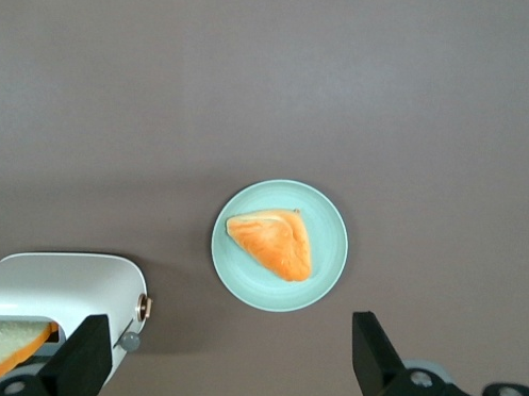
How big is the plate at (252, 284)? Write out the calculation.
Actual size ≈ 20.2 cm
Edge pixels: (212, 245), (347, 245)
Size in the image = 347 − 212 = 135 px
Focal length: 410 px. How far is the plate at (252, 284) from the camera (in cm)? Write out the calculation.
Depth = focal length × actual size ÷ size in the image = 410 × 20.2 ÷ 135 = 61.3 cm
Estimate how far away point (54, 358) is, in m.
0.108
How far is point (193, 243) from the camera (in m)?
0.627
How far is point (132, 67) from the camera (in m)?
0.596
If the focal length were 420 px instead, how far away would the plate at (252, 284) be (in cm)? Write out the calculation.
Depth = focal length × actual size ÷ size in the image = 420 × 20.2 ÷ 135 = 62.8 cm
